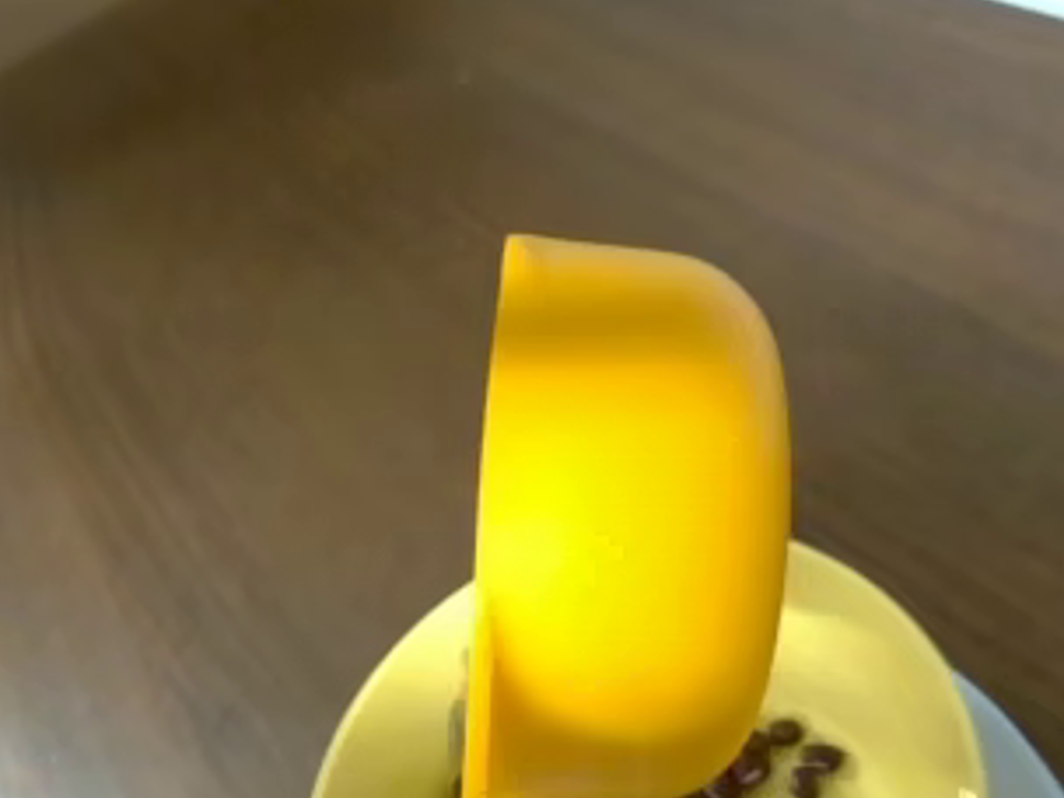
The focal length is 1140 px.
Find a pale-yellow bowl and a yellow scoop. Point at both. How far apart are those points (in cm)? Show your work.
Pale-yellow bowl: pixel (866, 684), depth: about 21.5 cm
Yellow scoop: pixel (631, 530), depth: about 10.3 cm
Gap across the image: about 6.7 cm
Depth gap = 21.5 - 10.3 = 11.2 cm
Distance = sqrt(gap across the image^2 + depth gap^2) = sqrt(6.7^2 + 11.2^2) = 13.1 cm
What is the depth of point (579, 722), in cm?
10.2
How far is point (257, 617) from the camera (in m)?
0.374
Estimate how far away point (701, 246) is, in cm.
42.9
